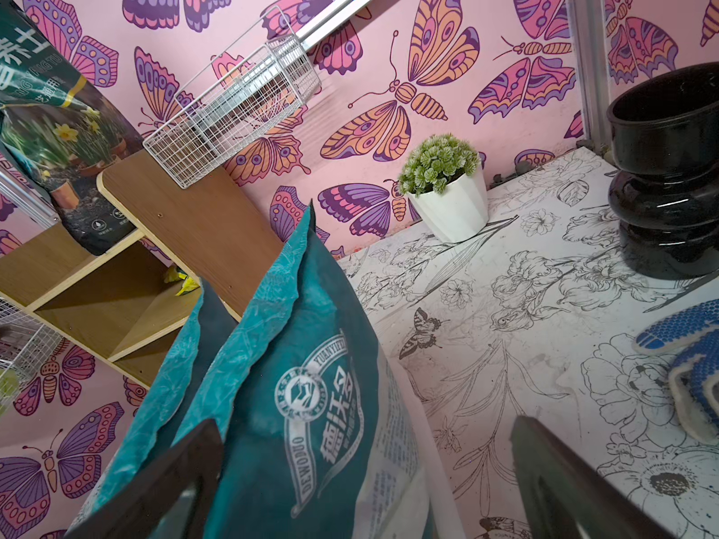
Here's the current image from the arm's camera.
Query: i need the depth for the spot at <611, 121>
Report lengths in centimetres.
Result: 27.7 centimetres.
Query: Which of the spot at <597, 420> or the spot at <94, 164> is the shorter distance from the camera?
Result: The spot at <597, 420>.
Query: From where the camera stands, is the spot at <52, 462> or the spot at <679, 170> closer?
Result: The spot at <679, 170>.
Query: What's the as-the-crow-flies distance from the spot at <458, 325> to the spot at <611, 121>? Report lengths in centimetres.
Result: 27.9 centimetres.
